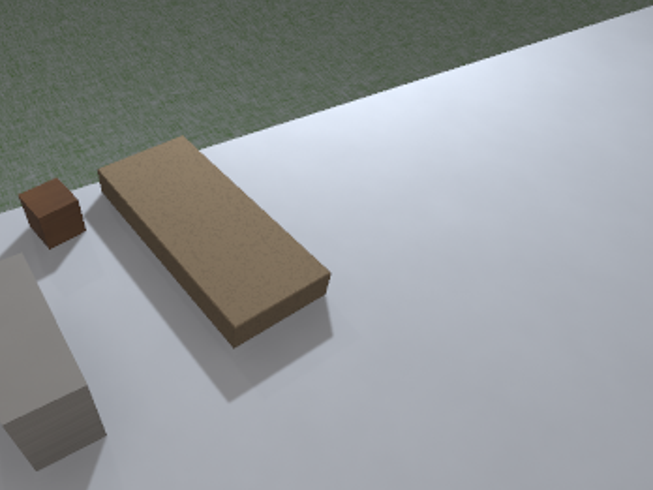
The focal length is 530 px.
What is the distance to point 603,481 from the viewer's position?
1.059ft

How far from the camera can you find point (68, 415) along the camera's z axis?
0.803 feet

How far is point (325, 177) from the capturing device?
0.477 meters

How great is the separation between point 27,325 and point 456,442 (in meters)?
0.255

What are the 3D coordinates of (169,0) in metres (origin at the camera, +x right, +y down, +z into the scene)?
(-0.723, -1.102, 2.435)

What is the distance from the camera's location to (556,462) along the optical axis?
1.068 feet

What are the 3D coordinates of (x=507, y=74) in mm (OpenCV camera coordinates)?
(186, -180, 642)

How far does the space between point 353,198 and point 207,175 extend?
0.125m

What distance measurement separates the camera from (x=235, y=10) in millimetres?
2441

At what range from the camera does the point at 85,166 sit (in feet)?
5.213

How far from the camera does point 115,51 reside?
208.1cm

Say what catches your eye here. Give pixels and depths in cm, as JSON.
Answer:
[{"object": "block", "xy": [27, 363], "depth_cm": 24.0}, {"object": "box", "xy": [214, 239], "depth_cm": 37.1}, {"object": "cube", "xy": [53, 213], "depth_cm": 35.5}]

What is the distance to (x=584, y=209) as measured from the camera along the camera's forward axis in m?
0.495

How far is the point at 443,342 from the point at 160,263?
0.207m
